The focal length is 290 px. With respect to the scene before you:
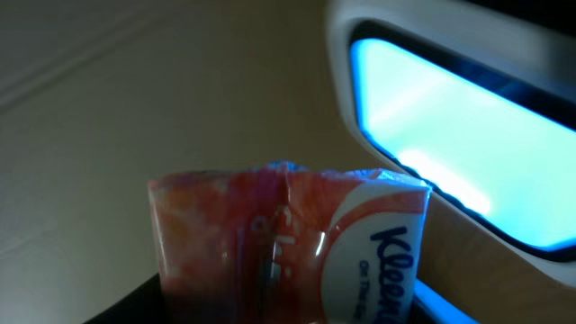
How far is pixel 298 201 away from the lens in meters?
0.07

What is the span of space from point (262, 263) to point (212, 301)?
14 mm

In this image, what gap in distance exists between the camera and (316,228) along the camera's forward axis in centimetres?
6.6

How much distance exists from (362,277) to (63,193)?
30.5cm

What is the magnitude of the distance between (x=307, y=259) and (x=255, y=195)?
1.9cm

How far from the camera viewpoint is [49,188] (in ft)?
0.88

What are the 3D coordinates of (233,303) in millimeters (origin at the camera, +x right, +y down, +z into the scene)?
(-12, 33, 68)

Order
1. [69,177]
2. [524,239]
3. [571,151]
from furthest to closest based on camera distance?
[69,177] > [524,239] > [571,151]

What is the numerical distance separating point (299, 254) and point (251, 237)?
0.01m

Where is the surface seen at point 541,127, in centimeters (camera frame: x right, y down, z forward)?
(5.2, -0.7, 5.9)

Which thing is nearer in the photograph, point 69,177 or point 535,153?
point 535,153

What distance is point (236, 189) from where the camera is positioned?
68mm

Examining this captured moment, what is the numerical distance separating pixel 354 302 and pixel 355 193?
0.079ft

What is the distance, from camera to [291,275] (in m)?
0.07

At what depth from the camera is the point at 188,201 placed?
0.07 metres

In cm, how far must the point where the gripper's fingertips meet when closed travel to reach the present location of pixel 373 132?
6.6

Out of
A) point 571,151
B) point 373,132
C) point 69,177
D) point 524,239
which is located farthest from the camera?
point 69,177

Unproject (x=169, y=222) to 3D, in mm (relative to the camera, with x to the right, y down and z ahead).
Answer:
(-26, 14, 67)

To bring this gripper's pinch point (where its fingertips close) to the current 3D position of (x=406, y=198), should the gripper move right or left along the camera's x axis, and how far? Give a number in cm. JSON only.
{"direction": "right", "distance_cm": 2.6}

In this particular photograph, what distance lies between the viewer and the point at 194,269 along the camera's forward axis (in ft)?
0.22

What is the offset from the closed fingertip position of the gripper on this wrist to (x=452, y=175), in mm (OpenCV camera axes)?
(58, -30, 6)

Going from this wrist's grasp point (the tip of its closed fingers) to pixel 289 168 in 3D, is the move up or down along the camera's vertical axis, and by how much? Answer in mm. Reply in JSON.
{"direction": "up", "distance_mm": 33}

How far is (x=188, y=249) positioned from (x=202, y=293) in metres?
0.01

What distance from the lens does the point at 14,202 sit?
0.28m

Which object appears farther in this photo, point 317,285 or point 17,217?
point 17,217

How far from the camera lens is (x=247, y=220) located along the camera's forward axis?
67mm
